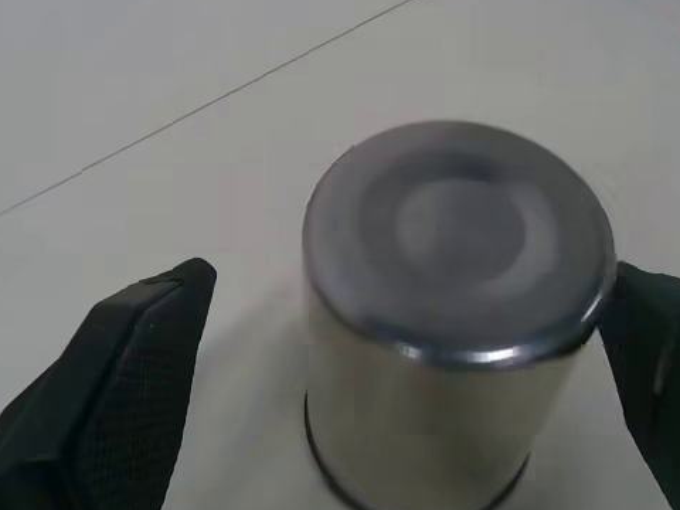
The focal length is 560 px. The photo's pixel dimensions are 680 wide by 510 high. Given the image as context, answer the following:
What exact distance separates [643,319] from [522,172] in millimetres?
29

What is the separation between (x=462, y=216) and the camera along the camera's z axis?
8.6 centimetres

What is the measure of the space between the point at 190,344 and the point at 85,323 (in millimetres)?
21

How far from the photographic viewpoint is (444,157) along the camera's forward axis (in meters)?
0.093

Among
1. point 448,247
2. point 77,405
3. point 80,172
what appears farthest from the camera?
point 80,172

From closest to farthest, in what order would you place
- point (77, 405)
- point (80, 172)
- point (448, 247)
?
point (77, 405), point (448, 247), point (80, 172)

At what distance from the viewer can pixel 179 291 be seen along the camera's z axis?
8.6cm

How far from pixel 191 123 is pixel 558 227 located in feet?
0.538

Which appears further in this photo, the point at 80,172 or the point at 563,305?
the point at 80,172

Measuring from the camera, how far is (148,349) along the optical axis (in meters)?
0.073

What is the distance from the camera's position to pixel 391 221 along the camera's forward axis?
86 mm

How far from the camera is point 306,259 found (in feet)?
0.286

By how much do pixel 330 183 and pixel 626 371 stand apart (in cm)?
5.4

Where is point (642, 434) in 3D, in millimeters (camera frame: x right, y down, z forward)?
(44, 26, 81)

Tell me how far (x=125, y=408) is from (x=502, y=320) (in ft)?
0.162

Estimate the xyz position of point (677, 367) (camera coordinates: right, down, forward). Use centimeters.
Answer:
(4.4, 1.5, 7.1)

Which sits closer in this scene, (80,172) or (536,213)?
(536,213)

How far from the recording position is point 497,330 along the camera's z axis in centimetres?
7.6

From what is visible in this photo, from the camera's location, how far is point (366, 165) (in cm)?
9.3

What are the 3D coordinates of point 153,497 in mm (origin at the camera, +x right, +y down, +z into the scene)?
(-24, 32, 75)

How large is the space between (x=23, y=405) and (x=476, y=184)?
0.225 ft

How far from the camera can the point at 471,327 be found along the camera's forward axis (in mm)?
76

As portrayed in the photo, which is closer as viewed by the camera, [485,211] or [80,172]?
[485,211]
